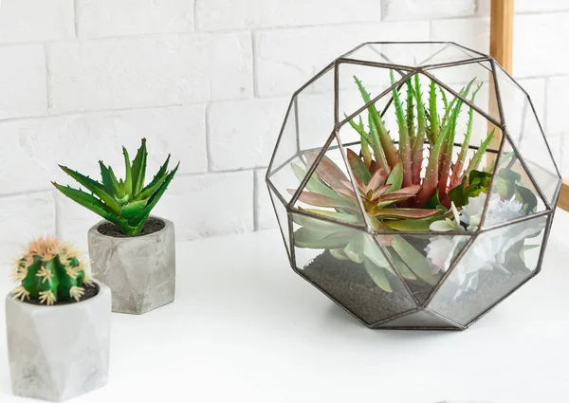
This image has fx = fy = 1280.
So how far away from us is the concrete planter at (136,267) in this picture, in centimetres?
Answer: about 114.1 cm
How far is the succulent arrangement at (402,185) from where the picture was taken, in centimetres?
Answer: about 114.3 cm
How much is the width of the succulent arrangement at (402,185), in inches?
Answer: about 7.9 in
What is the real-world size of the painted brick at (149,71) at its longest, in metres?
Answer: about 0.203 m
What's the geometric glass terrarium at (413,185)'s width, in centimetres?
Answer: about 24.9 cm
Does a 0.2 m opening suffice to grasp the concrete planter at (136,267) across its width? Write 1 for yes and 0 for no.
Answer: 1
